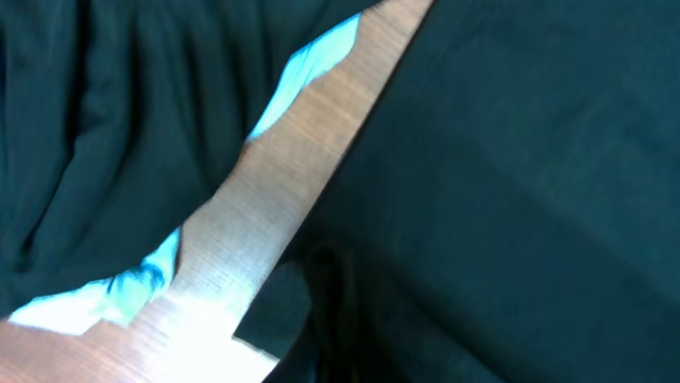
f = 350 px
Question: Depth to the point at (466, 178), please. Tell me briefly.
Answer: 0.196 m or so.

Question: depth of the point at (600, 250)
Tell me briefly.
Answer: Around 0.203 m.

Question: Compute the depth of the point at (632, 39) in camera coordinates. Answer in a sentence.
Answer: Its depth is about 0.181 m.

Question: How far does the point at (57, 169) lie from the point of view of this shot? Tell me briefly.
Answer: Somewhere near 0.161 m.

